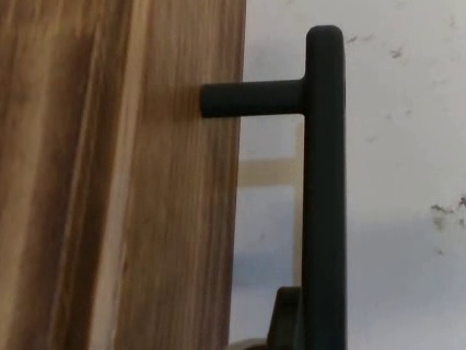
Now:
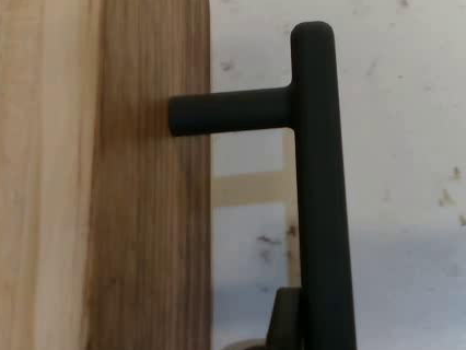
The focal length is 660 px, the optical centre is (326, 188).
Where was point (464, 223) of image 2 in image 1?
out of view
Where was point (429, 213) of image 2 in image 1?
out of view
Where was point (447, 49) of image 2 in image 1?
out of view
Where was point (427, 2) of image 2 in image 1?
out of view
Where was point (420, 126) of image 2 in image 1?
out of view
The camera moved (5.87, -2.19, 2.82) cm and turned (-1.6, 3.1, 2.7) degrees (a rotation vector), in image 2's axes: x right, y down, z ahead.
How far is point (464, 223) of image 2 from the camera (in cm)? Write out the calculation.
Match in image 1: out of view, so can't triangulate
Estimated depth: about 25.9 cm
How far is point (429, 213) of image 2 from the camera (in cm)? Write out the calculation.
Match in image 1: out of view, so can't triangulate
Estimated depth: about 26.2 cm
